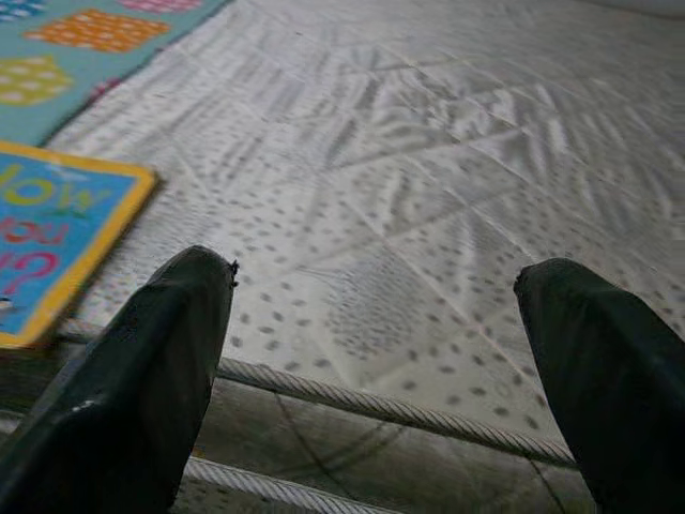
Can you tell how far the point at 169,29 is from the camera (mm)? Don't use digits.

Six hundred twelve millimetres

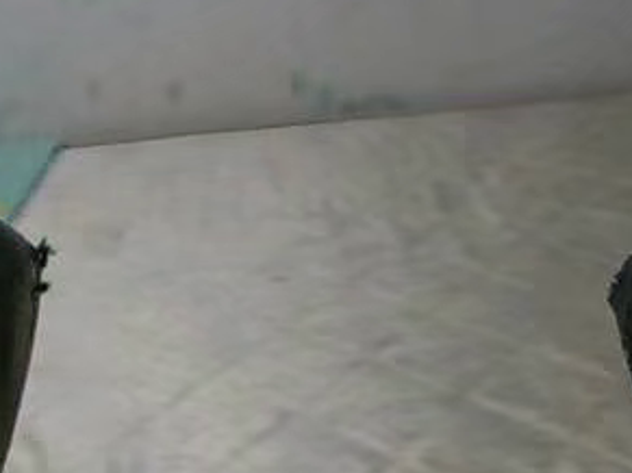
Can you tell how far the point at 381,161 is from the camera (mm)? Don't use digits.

One thousand one hundred fifty-five millimetres

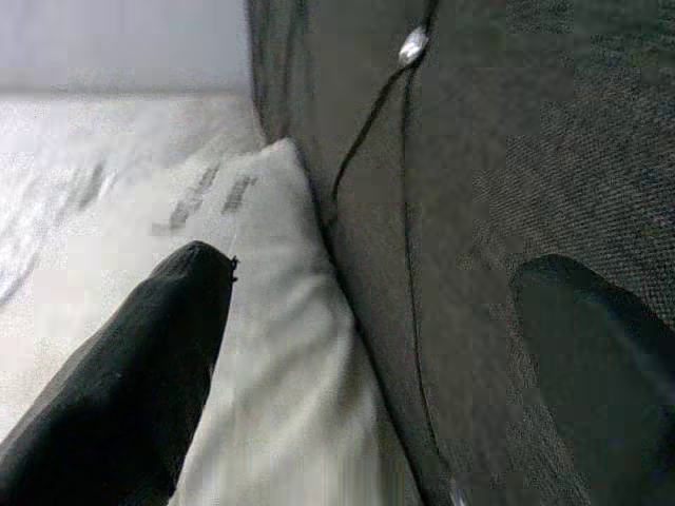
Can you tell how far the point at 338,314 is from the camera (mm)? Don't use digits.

Three hundred twenty-eight millimetres

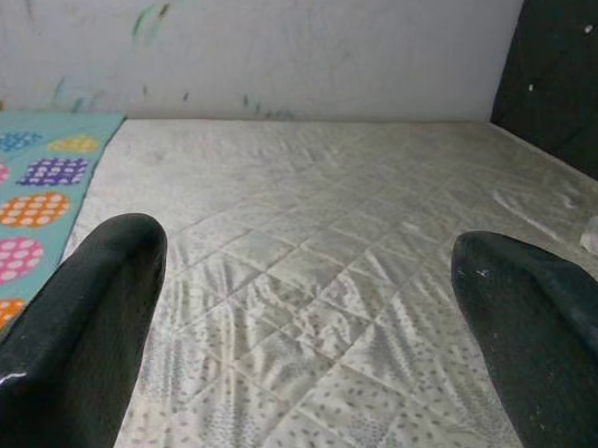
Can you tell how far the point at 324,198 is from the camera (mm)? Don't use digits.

Nine hundred sixty-four millimetres

